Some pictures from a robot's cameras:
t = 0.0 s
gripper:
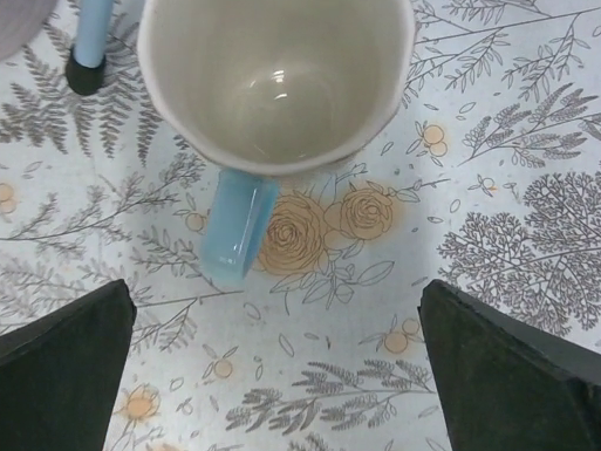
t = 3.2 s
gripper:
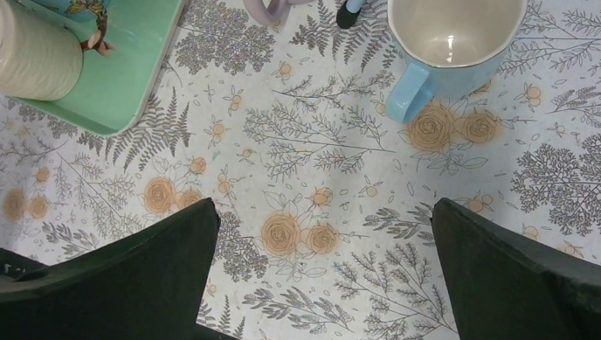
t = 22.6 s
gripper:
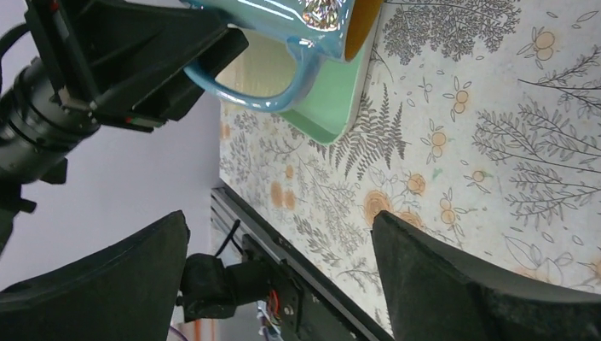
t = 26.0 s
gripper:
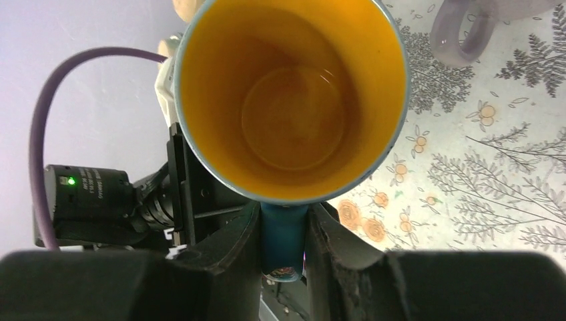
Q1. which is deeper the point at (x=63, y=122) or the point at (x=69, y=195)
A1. the point at (x=63, y=122)

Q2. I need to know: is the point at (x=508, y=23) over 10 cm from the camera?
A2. yes

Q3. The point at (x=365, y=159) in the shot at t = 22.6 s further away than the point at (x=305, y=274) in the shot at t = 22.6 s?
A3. no

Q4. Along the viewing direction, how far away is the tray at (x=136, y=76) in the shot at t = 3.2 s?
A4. 43.9 cm

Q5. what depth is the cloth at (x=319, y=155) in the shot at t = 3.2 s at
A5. 36.1 cm

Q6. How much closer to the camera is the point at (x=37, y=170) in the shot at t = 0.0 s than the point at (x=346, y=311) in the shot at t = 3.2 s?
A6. 8.0 cm

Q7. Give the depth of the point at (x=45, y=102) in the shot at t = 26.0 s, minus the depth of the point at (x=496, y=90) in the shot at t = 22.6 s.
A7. -5.6 cm

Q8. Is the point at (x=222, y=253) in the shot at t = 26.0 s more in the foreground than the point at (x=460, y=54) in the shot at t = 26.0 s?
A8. yes

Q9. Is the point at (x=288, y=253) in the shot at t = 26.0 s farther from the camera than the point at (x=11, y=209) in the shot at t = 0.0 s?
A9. no

